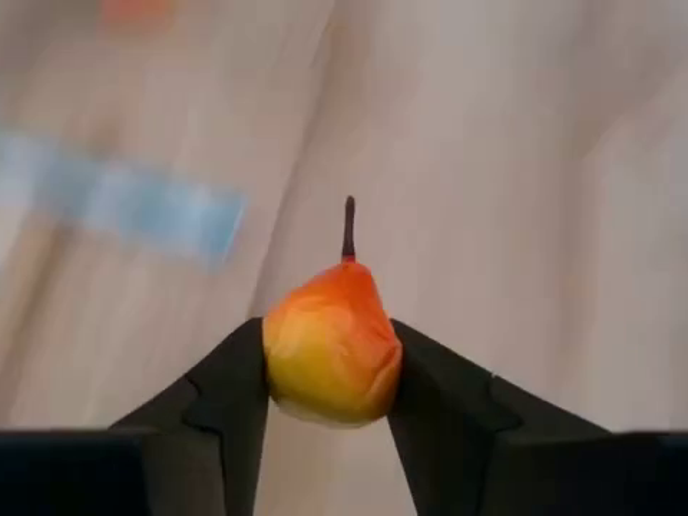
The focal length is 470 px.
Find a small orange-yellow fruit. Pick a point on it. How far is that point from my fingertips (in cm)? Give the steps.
Where the fingertips would meet: at (326, 343), depth ≈ 11.0 cm
Small orange-yellow fruit: at (333, 349), depth ≈ 8.4 cm
Forward = object depth - fingertip depth = 8.4 - 11.0 = -2.6 cm
Right of the fingertips ≈ -0.1 cm
Down from the fingertips ≈ -0.3 cm
Straight-line distance = √(forward² + right² + down²) = √((-2.6)² + (-0.1)² + (-0.3)²) = 2.6 cm
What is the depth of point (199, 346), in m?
0.17
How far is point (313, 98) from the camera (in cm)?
21.1
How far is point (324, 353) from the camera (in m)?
0.08
